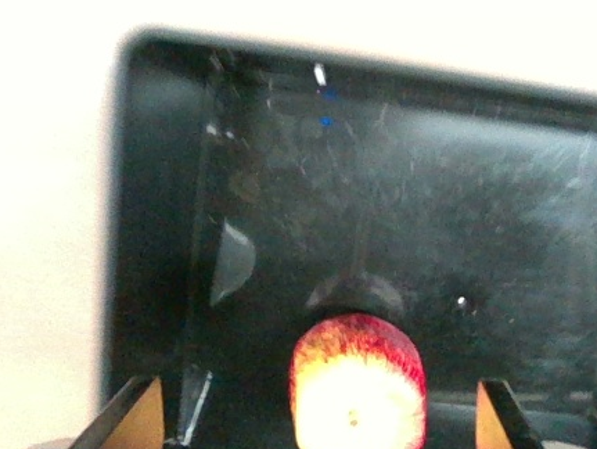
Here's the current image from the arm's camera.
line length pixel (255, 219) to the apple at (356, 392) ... 10.6 centimeters
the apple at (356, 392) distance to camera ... 24.1 centimeters
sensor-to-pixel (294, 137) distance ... 28.2 centimeters
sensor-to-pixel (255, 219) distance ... 29.5 centimeters
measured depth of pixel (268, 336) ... 31.0 centimeters
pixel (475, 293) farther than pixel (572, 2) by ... 3.9 centimeters
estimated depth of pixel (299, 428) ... 25.2 centimeters
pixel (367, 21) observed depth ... 26.7 centimeters
